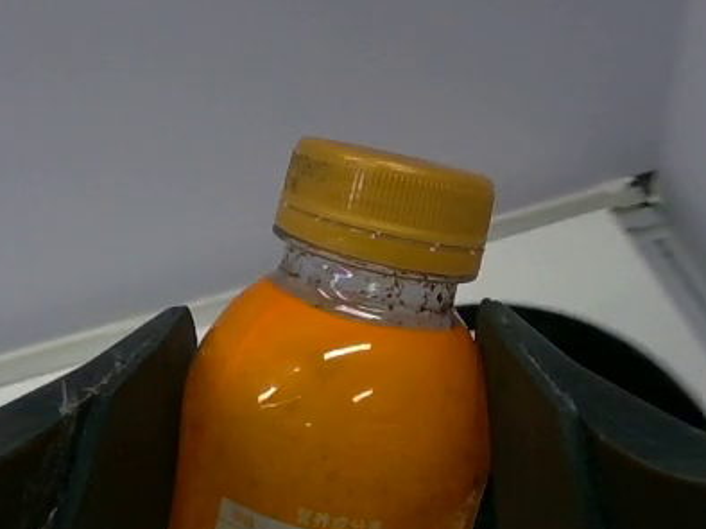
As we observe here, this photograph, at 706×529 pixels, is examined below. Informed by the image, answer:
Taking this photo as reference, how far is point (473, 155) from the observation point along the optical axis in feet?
2.02

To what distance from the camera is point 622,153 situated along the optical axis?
2.131ft

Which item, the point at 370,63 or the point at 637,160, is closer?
the point at 370,63

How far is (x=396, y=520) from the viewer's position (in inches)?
4.38

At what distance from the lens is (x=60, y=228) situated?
0.58 m

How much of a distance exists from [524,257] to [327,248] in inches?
22.51

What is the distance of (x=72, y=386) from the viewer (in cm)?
10.3

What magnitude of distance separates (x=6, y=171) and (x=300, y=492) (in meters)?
0.51

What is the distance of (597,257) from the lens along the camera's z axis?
2.132 ft

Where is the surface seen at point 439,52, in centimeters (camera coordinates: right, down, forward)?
(6.6, -16.0, 52.8)

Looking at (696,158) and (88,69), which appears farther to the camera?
(696,158)

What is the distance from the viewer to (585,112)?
60.1 cm

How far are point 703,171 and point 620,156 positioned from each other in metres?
0.07

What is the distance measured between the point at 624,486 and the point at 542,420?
30 millimetres

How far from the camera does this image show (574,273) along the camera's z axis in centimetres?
64.2

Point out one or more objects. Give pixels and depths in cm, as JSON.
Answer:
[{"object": "orange bottle", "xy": [325, 461], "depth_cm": 10.9}]

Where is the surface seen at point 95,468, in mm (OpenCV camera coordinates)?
(-33, 26, 93)

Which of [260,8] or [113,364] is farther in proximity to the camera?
[260,8]
